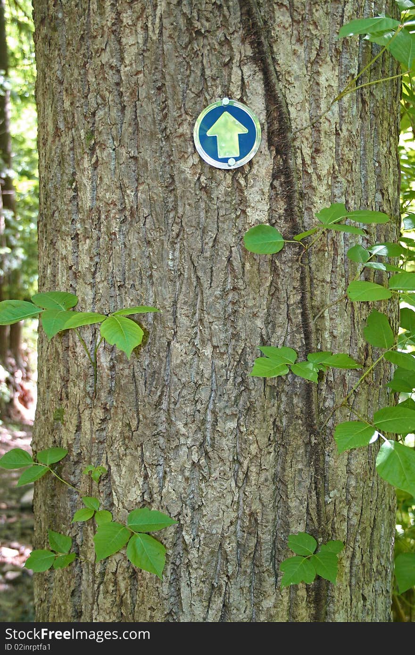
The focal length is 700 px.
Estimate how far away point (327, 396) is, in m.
1.014
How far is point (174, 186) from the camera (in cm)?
97.9
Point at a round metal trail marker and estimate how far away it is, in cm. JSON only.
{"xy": [227, 134], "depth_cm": 96.0}
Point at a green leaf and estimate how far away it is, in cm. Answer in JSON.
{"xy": [368, 26], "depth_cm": 86.8}
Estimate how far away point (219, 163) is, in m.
0.964
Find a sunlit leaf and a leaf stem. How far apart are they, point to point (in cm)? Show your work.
Sunlit leaf: at (148, 520), depth ~ 97.6 cm
Leaf stem: at (58, 476), depth ~ 106.7 cm
Difference across the image ~ 15.0 cm
Depth difference = 106.7 - 97.6 = 9.1 cm
Total distance = sqrt(difference across the image**2 + depth difference**2) = sqrt(15.0**2 + 9.1**2) = 17.5 cm
